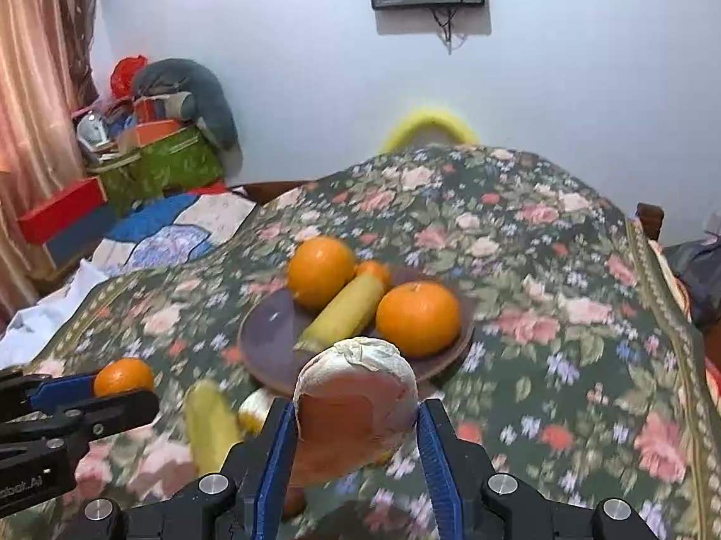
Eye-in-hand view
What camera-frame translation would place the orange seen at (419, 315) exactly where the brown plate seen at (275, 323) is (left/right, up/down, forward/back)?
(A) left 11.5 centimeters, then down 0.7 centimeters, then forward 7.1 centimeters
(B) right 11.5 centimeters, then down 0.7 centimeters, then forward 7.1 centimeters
A
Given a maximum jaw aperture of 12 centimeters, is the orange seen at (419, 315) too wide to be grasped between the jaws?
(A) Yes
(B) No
B
